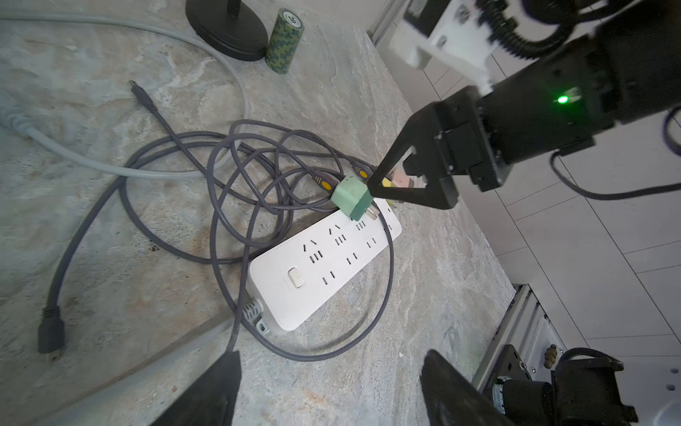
Query: If a plan requires the green roll to be left of the gripper in the camera view, is that requirement met?
Result: yes
Query: A curtain is lowered over the photo from its top edge. Which of the white power strip or the green charger gets covered first?
Result: the green charger
Query: Coming at the green roll from the side opposite the gripper: is that from the left or right in the image?
Result: left
